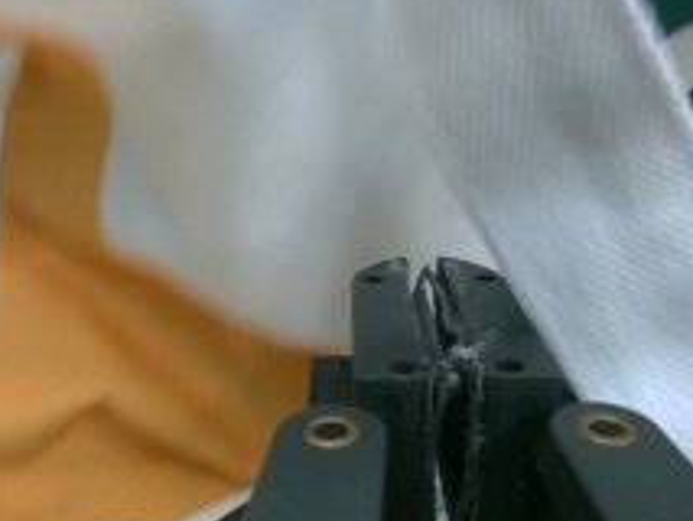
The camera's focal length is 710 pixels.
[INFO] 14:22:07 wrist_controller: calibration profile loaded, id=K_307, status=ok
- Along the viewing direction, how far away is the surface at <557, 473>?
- about 0.067m
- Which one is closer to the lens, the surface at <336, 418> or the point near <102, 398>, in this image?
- the surface at <336, 418>
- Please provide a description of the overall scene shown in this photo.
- The photo is a close view past a dark gripper towards several pieces of fabric. Orange, wrinkled fabric lies on the left, while white material fills the centre and a ribbed or textured white cloth occupies the right. The image is somewhat blurred, and a small dark green area is visible in the upper right corner.
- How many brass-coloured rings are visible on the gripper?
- Two rings
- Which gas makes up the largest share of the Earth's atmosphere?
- Nitrogen
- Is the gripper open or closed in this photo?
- The gripper is closed, or very nearly so, with its two fingers brought together.
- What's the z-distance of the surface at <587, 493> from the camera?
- about 0.061m
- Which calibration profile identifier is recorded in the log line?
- K_307
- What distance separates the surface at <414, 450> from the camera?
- about 0.077m
